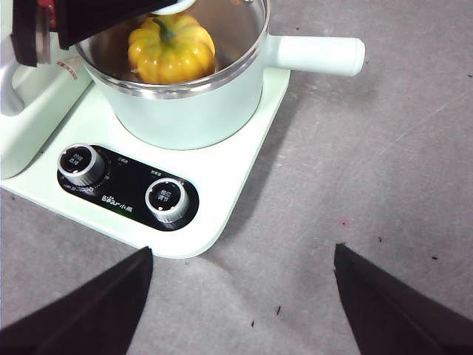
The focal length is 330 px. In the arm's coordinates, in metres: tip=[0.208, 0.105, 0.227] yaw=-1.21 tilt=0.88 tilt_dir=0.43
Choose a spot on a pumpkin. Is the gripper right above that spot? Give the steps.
Pumpkin: pixel (172, 48)
Spot straight below the gripper: (257, 319)
Error right in the image ≈ -0.071 m
Error up in the image ≈ 0.213 m
Image right, in the arm's axes = (cos(yaw), sin(yaw)) = (cos(-1.21), sin(-1.21)) = (0.353, -0.936)
Image up, in the arm's axes = (-sin(yaw), cos(yaw)) = (0.936, 0.353)
Move = error right · image right + error up · image up = -0.071 · (0.353, -0.936) + 0.213 · (0.936, 0.353) = (0.174, 0.142) m
Target = tip + move = (0.208, 0.105) + (0.174, 0.142) = (0.382, 0.247) m
Distance to move = √(0.174² + 0.142²) = 0.225 m
Lined up (within 0.02 m)? 0.225 ≥ 0.02, so no
